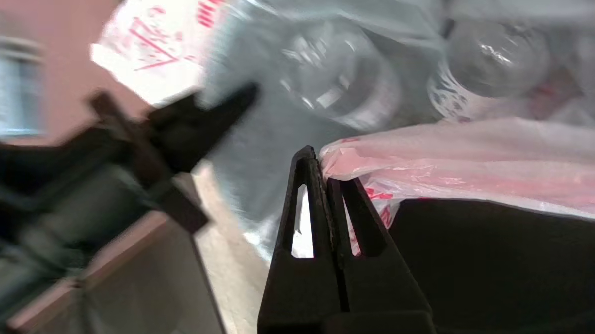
Measure how far the surface at (49, 72) and the surface at (172, 195) are from each other. Answer in cm. Answer in a sentence. -> I'd say 45.7 cm.
Give me the range from the camera to the surface at (168, 145). Answer in cm. Tell me briefly. -> 19.2 cm.
Measure how far the surface at (168, 145) and the surface at (76, 246) are from each other. Answer in cm. Tell me briefly. -> Around 7.8 cm.
What's the camera depth reading for the surface at (172, 195)? Answer in cm. Tell me briefly. -> 19.0 cm or so.
